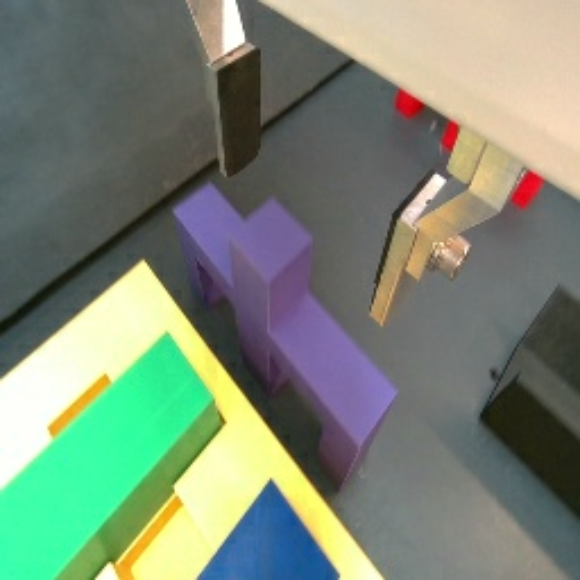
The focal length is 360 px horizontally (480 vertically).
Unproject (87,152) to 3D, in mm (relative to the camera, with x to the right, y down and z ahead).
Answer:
(-156, -83, 280)

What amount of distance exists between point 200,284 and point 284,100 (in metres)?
0.202

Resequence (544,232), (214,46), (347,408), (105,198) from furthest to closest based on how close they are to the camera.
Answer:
(544,232) → (105,198) → (347,408) → (214,46)

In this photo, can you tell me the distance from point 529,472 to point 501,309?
0.096 meters

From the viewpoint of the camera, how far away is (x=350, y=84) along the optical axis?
41.7 cm

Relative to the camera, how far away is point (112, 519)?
140mm

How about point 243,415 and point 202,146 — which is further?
point 202,146

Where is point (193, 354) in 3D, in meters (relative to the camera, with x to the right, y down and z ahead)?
(-0.050, 0.026, 0.198)

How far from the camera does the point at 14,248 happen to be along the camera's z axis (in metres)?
0.257

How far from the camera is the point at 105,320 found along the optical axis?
206mm

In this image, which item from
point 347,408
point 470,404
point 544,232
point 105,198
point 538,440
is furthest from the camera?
point 544,232

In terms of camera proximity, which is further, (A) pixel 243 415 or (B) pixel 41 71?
(B) pixel 41 71

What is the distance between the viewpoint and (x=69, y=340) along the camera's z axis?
0.200m

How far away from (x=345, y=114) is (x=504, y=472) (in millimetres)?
296

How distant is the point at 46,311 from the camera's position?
0.892ft

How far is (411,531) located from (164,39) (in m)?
0.341

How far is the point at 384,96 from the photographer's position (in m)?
0.408

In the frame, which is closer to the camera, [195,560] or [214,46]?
[214,46]

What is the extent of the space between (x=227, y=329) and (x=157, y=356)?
10.3cm

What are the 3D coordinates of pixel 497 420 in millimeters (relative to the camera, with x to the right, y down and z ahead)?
(139, 62, 228)

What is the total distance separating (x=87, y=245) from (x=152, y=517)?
0.185 meters

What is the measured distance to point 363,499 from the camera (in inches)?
8.55

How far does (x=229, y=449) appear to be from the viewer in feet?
0.575
